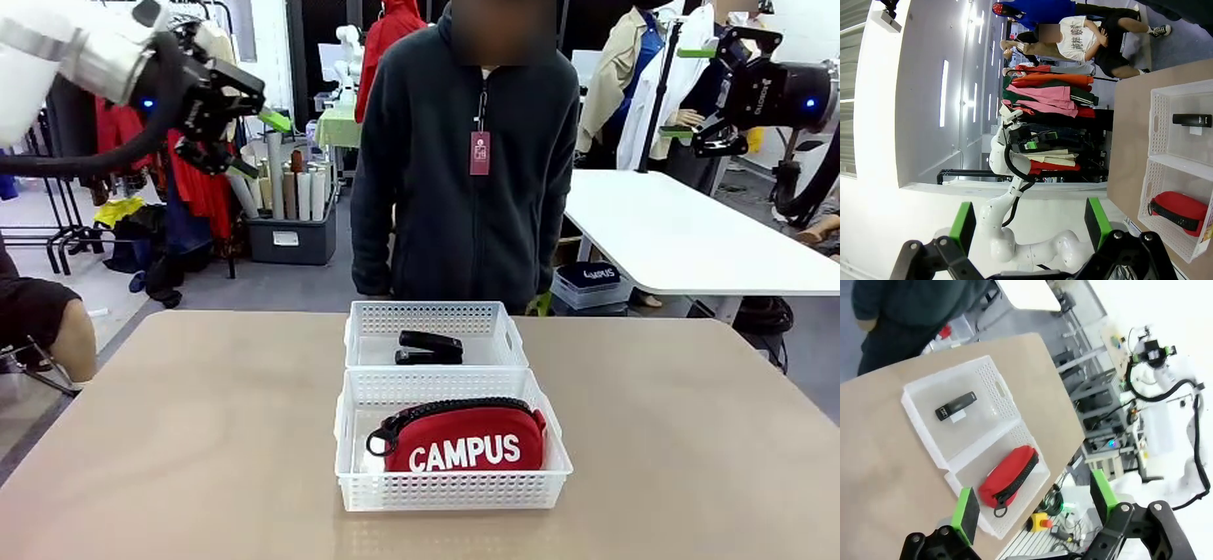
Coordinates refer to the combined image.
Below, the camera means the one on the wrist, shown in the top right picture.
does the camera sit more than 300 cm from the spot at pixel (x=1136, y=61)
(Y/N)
N

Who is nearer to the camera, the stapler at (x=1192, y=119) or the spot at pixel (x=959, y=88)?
The stapler at (x=1192, y=119) is nearer.

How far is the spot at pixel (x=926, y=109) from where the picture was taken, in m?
Around 2.379 m.

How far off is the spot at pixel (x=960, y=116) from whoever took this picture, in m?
I'd say 3.637 m.

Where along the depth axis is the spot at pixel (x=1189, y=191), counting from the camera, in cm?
It's about 45.8 cm away.

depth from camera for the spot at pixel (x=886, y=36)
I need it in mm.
The camera is 1574 mm from the spot at pixel (x=886, y=36).

